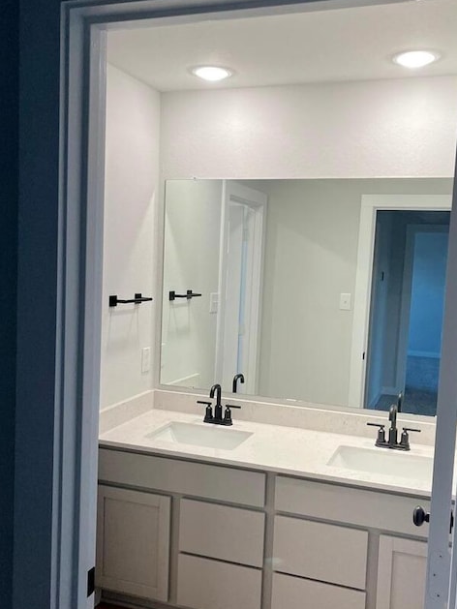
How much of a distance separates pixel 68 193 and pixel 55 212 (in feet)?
0.15

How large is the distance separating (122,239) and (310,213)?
0.88 m

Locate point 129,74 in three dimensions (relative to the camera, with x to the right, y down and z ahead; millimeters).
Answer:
(-442, -1028, 2647)

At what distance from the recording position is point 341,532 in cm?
218

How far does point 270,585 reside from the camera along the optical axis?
2304mm

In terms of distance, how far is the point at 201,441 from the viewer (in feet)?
9.07

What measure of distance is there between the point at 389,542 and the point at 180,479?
0.86 m

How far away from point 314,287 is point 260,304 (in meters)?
0.28

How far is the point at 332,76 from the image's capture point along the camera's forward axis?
2.50 metres

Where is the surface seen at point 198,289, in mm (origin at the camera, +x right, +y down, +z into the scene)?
(-155, -78, 2996)

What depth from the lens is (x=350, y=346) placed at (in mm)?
2655

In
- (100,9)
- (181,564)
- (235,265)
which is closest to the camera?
(100,9)

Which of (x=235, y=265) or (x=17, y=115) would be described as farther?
(x=235, y=265)

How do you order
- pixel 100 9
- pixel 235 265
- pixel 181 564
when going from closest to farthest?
pixel 100 9 < pixel 181 564 < pixel 235 265

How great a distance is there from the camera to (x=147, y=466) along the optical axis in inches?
97.0

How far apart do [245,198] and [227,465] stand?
49.7 inches

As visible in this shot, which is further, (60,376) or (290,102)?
(290,102)

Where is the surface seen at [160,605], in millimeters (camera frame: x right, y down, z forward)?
(-304, 1342, 2574)

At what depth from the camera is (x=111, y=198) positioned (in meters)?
2.61

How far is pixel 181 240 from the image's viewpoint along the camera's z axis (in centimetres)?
300

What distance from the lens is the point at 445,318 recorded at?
1.02m

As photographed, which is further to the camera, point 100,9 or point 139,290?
point 139,290

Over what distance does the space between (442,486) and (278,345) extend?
177cm
